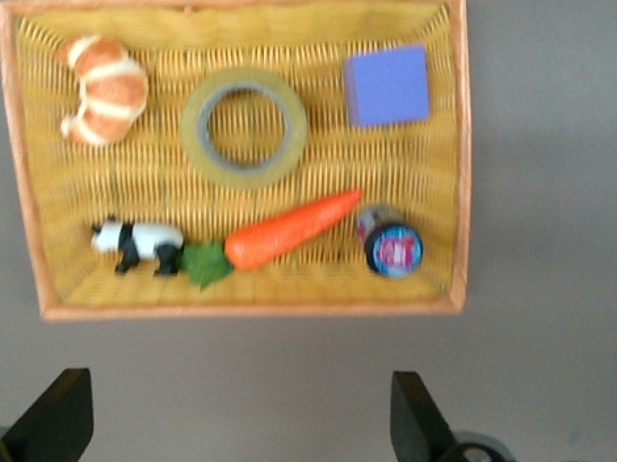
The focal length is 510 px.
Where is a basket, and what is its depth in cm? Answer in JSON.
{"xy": [297, 33], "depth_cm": 46.5}
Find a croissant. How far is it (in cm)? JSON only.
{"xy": [113, 79], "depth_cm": 44.4}
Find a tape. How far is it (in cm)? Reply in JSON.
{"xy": [223, 171], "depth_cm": 45.8}
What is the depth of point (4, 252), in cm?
52.5
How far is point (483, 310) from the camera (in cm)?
53.5
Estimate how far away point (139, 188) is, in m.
0.510
